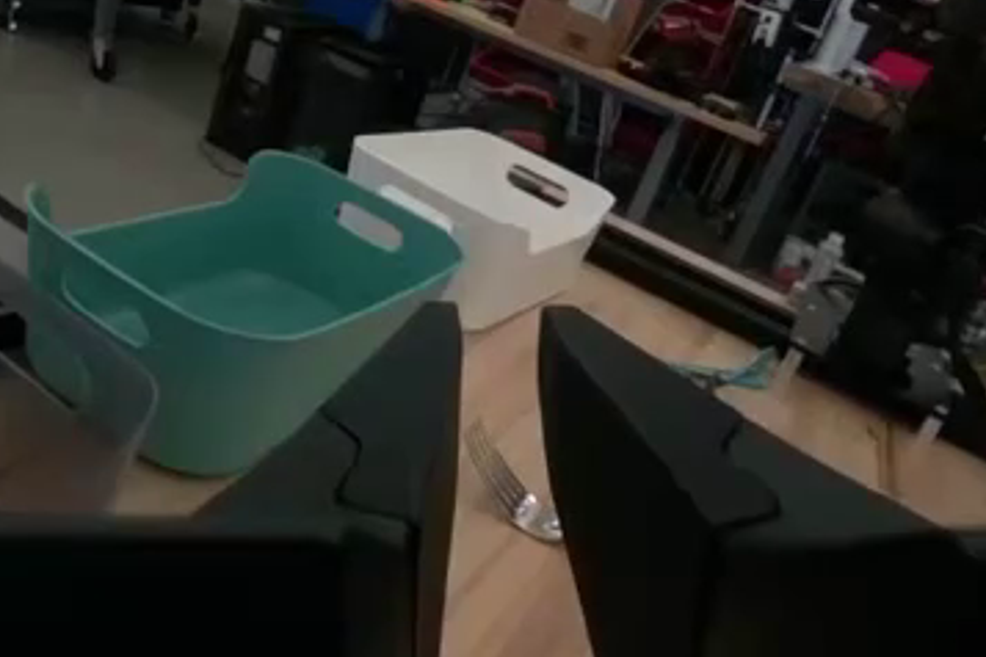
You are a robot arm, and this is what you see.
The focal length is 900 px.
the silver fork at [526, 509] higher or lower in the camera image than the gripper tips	lower
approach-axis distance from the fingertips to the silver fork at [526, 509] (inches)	9.6
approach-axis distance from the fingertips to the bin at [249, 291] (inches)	14.5
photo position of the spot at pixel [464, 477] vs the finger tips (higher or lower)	lower
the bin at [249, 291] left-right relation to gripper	left
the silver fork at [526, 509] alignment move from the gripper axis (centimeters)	3.3 to the right, 22.2 down
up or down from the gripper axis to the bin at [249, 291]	down
